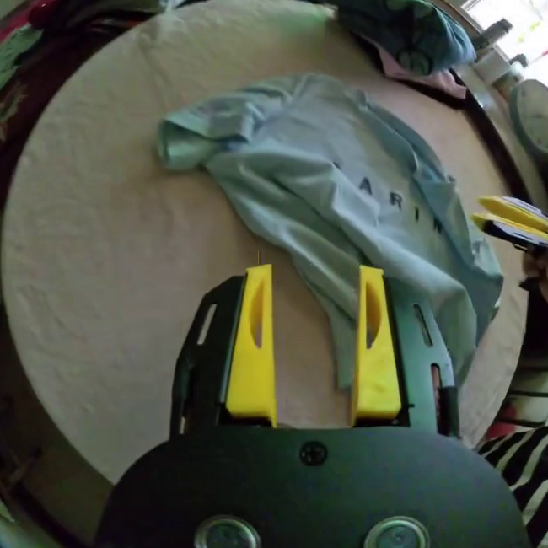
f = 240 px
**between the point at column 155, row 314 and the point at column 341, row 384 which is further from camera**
the point at column 341, row 384

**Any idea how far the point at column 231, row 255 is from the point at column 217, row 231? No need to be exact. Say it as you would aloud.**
two centimetres

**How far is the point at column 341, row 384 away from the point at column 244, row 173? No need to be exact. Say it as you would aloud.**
twenty-one centimetres

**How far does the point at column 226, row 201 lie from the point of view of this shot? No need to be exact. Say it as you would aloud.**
twenty centimetres

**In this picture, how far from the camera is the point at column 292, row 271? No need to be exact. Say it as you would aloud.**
twenty-one centimetres

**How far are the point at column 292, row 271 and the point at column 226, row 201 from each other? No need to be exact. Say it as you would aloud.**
eight centimetres

